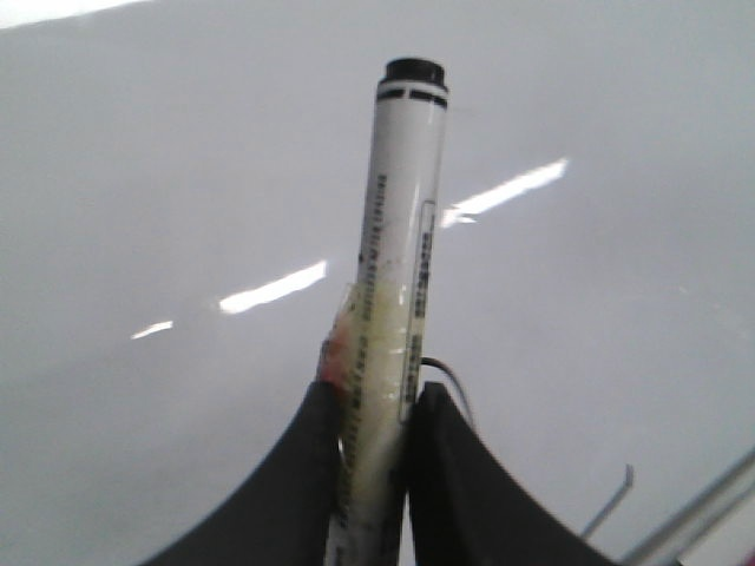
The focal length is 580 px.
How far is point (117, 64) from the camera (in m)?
0.213
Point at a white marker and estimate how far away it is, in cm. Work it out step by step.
Pixel: (373, 347)
Edge pixels: (343, 308), (423, 318)
Apparent size = √((423 − 343)² + (318 − 308)²) = 81 px
True size ≈ 1.5 cm
Distance = focal length × true size ÷ apparent size = 580 × 1.5 ÷ 81 = 10.7 cm
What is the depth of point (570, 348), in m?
0.306
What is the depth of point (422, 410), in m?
0.100
